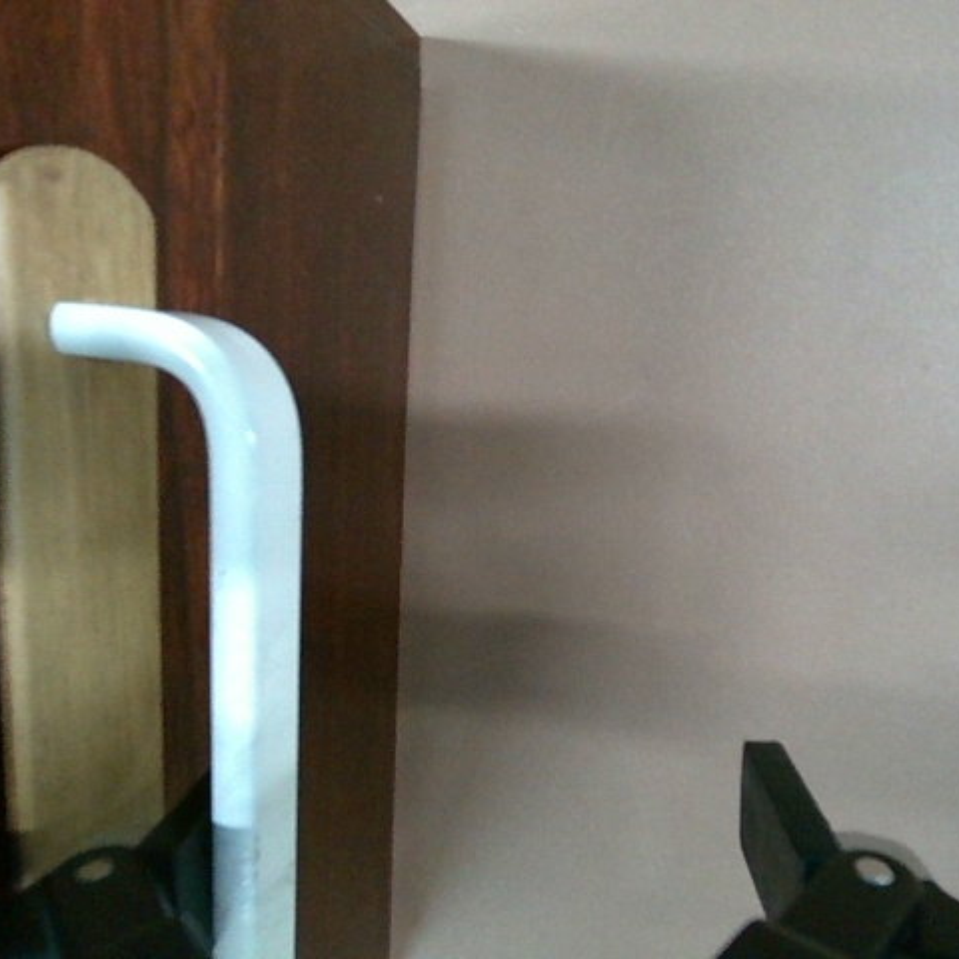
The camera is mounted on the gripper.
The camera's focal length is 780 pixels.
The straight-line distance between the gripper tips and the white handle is 0.101 m.
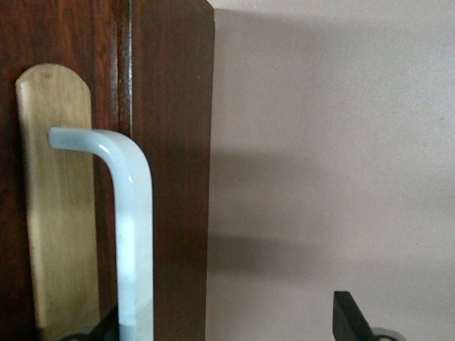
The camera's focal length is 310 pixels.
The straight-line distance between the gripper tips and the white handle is 0.100 m.
